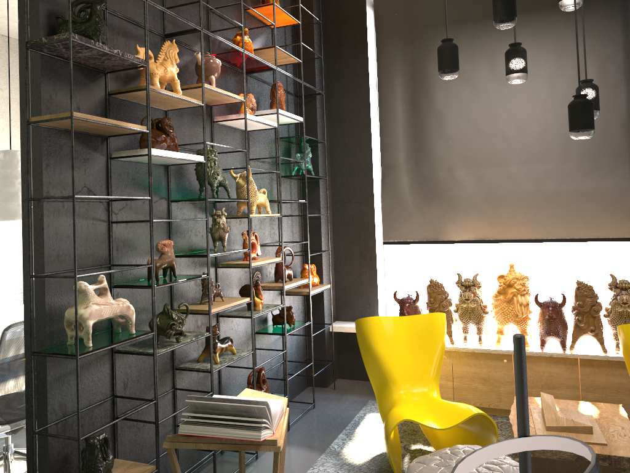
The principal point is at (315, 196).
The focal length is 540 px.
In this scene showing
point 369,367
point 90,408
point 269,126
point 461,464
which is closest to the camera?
point 461,464

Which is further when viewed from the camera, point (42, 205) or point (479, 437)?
point (479, 437)

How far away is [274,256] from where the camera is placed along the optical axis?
4581 millimetres

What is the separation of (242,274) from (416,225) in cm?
181

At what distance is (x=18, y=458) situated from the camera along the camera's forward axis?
236 cm

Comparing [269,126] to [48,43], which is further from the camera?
[269,126]

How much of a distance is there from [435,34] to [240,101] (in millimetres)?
2244

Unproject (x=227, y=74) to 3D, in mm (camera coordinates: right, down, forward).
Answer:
(-645, -899, 4006)

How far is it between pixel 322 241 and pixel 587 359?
2.36 meters

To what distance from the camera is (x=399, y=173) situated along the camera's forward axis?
16.8 feet

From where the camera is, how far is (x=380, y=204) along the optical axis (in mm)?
5413

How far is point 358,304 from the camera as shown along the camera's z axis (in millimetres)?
5253

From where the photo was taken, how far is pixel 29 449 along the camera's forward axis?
2.42 m

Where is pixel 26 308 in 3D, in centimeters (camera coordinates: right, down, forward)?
(-129, 50, 243)

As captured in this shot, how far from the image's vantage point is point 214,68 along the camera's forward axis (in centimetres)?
344

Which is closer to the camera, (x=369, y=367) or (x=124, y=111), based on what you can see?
(x=124, y=111)

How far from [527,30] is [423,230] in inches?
77.4

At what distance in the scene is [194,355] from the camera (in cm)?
347

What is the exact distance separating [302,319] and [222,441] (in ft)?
8.39

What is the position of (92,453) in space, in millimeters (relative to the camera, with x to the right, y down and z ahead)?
(-993, 1144, 2429)

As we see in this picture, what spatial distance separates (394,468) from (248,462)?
0.99 m

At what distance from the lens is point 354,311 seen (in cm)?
527

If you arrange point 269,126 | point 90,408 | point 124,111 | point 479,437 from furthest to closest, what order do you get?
1. point 269,126
2. point 479,437
3. point 124,111
4. point 90,408
